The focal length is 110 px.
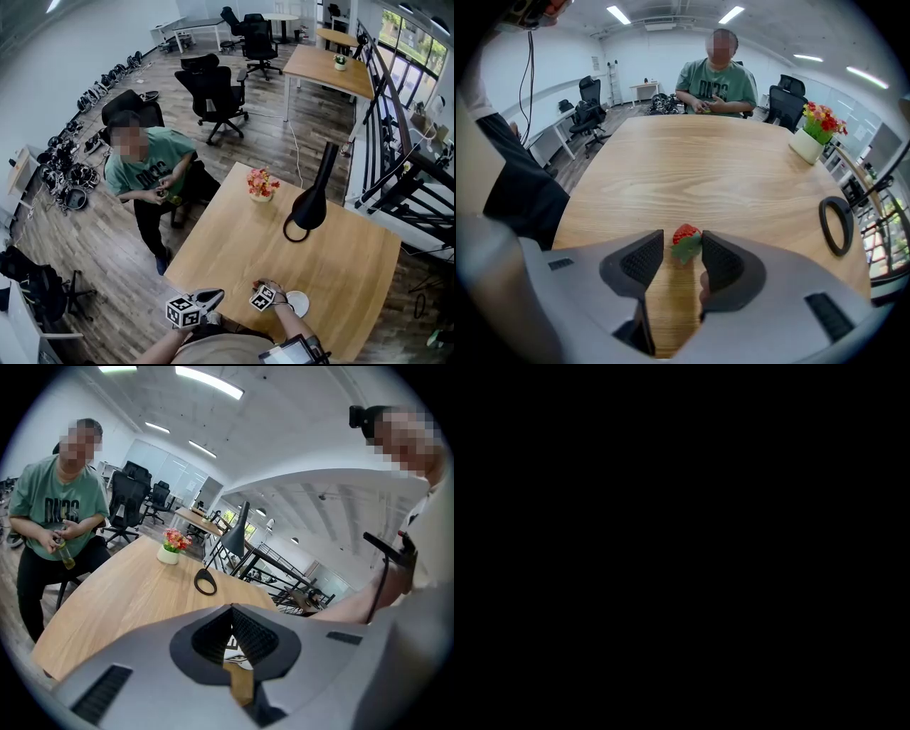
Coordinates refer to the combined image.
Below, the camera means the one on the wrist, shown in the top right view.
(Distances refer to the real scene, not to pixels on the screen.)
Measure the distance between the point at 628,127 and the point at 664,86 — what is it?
445.1 cm

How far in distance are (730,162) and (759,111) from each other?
17.255 ft

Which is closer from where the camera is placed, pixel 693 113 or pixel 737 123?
pixel 737 123

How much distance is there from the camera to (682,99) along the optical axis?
0.725m

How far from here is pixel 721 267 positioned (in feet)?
0.222

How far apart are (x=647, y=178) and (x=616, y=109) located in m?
4.607

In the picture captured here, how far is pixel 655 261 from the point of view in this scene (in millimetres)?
81

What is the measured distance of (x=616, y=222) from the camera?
0.445 feet

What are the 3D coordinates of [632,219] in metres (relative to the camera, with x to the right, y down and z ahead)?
(-0.071, 0.053, 0.140)

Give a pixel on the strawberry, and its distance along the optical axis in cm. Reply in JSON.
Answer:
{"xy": [685, 234], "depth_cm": 11.4}

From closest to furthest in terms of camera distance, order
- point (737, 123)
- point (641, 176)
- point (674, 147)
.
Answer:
point (641, 176)
point (674, 147)
point (737, 123)

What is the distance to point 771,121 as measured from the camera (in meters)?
1.037

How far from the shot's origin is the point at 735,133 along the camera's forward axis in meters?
0.299

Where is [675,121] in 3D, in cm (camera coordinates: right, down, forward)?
(-2.6, -20.7, 34.0)

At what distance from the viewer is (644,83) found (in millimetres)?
2832

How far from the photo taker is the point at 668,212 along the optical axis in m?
0.148

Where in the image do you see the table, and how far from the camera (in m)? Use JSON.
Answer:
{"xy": [725, 164], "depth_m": 0.209}

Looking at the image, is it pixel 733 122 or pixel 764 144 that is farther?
pixel 733 122

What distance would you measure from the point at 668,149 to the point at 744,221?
204mm
